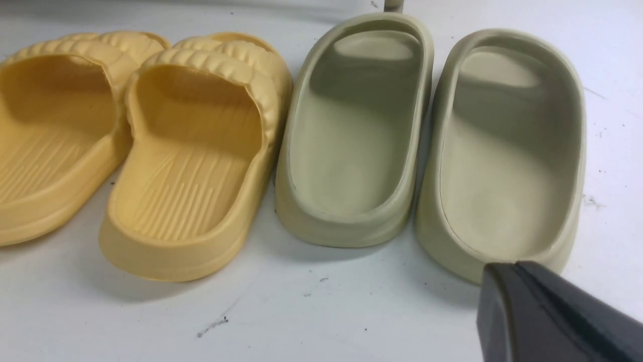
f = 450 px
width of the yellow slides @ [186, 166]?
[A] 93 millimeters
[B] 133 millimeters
[A]
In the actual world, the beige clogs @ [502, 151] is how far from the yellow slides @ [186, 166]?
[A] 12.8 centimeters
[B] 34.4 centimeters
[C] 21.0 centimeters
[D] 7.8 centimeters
[C]
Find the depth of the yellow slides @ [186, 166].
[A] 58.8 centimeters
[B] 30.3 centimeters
[B]
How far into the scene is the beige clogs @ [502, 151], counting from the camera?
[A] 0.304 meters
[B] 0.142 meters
[A]
